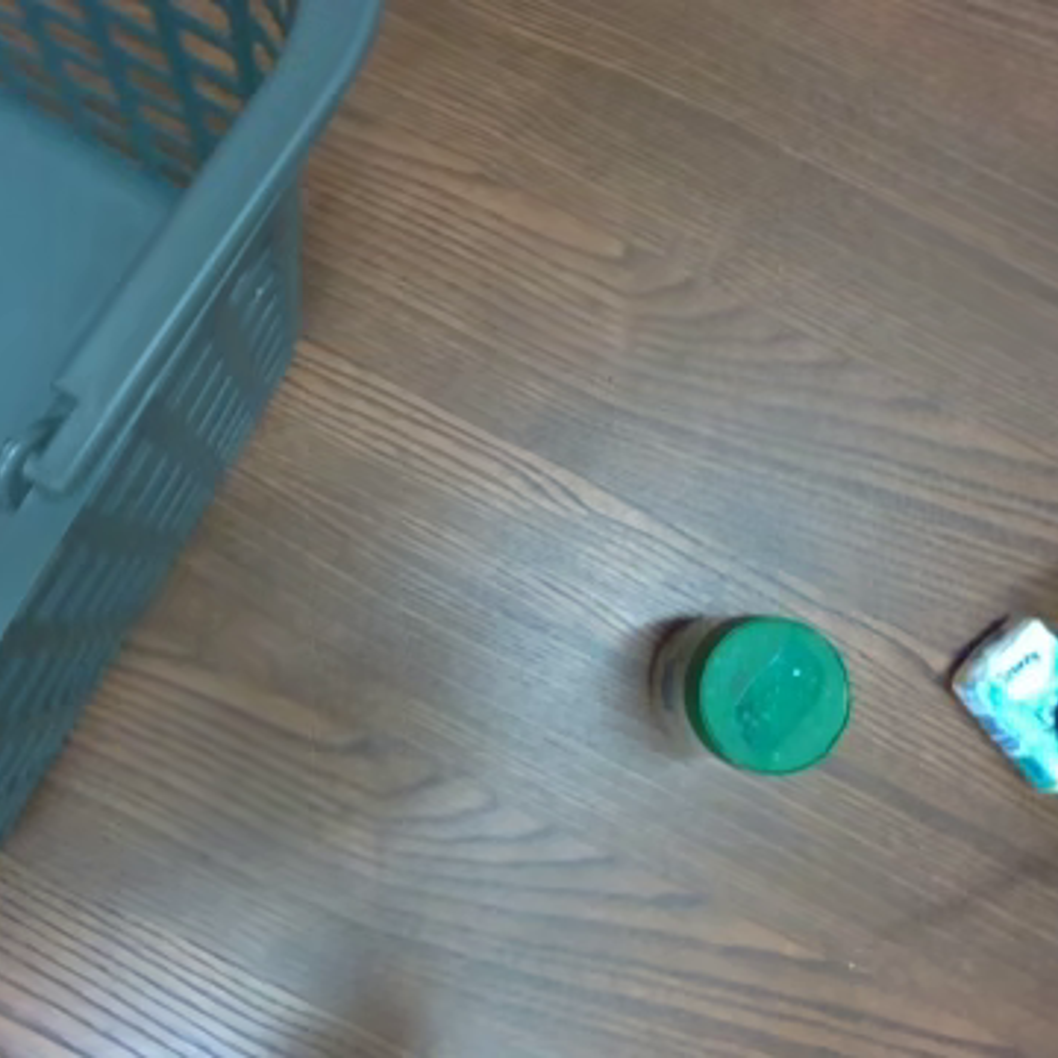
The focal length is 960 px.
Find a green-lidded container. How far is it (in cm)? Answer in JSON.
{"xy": [747, 671], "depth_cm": 39.4}
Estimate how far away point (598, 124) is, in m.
0.50
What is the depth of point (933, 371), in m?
0.51
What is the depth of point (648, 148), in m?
0.51
